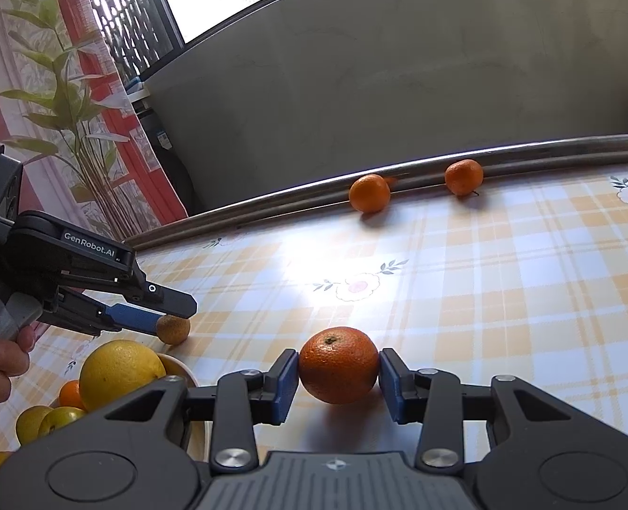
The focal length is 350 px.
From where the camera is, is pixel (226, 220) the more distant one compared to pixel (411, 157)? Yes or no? no
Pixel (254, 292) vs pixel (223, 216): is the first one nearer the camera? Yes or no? yes
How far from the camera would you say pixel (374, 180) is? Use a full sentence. Pixel (374, 180) has a depth from the camera of 12.1 inches.
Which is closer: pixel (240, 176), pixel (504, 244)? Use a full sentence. Between pixel (504, 244) and pixel (240, 176), the nearer to the camera turns out to be pixel (504, 244).
